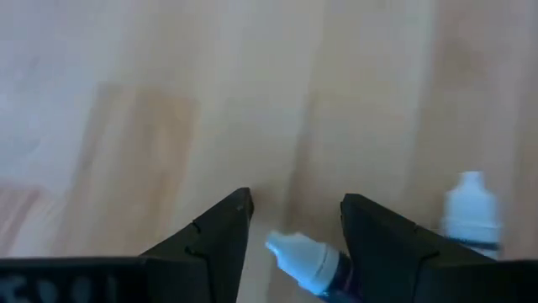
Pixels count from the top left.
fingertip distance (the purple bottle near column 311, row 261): 23 mm.
